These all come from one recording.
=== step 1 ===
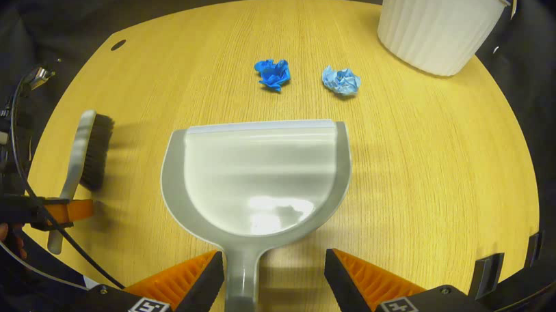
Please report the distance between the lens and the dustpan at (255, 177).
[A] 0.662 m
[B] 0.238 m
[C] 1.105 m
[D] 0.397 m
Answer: B
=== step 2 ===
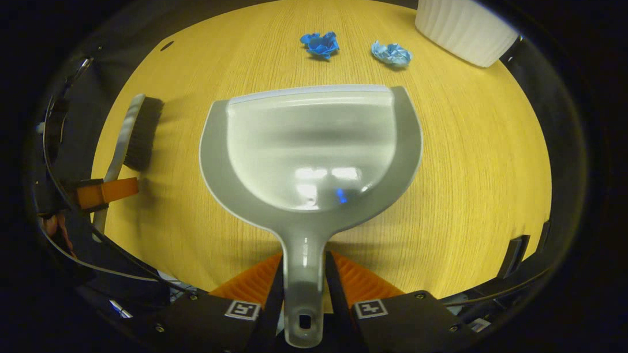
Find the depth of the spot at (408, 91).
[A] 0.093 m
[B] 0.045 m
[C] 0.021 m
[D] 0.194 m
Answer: D
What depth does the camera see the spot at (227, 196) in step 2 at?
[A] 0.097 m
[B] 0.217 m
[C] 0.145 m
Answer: C
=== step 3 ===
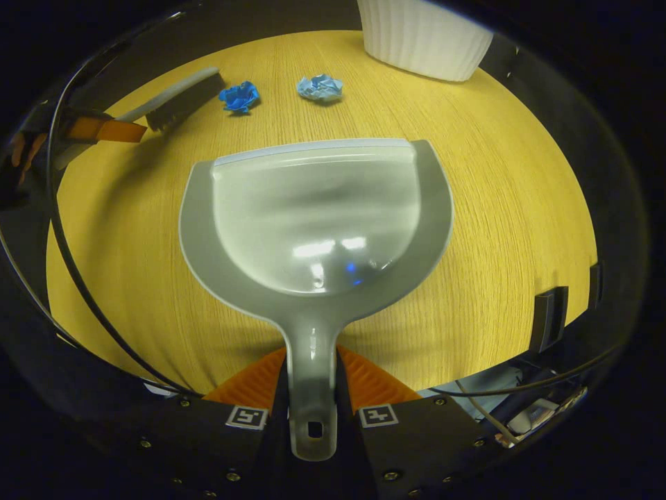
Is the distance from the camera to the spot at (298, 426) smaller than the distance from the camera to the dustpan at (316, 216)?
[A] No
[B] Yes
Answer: B
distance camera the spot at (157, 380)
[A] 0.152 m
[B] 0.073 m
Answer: A
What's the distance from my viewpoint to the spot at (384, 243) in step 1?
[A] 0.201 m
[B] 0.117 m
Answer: A
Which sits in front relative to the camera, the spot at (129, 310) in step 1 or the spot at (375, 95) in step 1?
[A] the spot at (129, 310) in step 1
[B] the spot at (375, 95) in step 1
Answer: A
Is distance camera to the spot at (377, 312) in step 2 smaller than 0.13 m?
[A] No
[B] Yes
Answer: B
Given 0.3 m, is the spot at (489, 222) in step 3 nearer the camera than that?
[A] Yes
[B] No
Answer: A
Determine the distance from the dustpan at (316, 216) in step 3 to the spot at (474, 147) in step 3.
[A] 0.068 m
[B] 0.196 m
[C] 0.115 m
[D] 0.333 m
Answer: B
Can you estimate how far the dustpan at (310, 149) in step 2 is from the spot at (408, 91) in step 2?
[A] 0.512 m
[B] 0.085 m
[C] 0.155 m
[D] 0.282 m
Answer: C
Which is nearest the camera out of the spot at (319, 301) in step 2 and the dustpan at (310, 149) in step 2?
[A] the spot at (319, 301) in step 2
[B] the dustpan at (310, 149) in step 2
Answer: A
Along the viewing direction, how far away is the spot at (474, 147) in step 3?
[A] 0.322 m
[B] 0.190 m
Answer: B
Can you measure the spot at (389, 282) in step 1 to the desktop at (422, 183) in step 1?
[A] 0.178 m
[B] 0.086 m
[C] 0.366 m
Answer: A
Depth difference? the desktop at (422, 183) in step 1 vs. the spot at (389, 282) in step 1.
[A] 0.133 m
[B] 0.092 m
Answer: A
